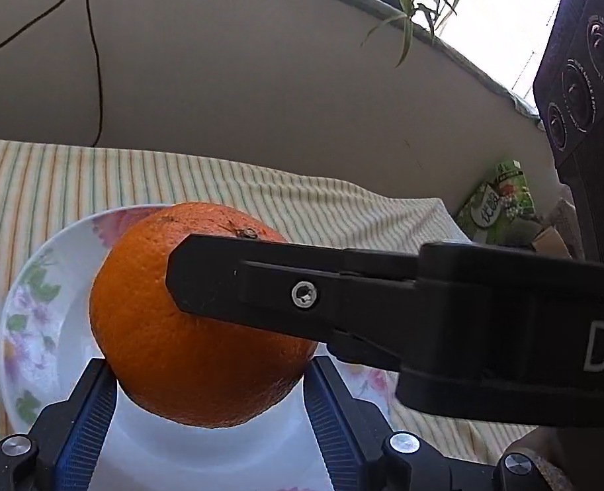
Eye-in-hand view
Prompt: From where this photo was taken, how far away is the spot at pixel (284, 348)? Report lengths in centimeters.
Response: I'd estimate 10.1 cm.

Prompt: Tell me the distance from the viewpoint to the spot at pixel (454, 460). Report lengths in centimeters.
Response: I'd estimate 7.5 cm.

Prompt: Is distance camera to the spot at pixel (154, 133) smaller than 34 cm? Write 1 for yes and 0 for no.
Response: 0

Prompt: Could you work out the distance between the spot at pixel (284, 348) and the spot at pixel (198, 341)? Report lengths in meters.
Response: That's roughly 0.022 m.

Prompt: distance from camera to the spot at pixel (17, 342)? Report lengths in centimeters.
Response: I'd estimate 11.7 cm.

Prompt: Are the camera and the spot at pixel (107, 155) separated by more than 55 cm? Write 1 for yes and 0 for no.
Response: 0

